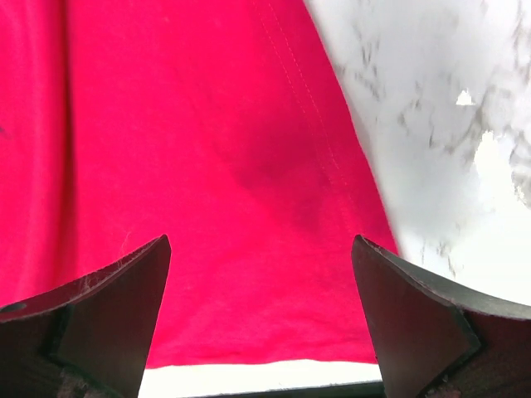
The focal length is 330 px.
### How far should you strafe to line up with the red cloth located at (188, 120)? Use cm.
Left by 3.9 cm.

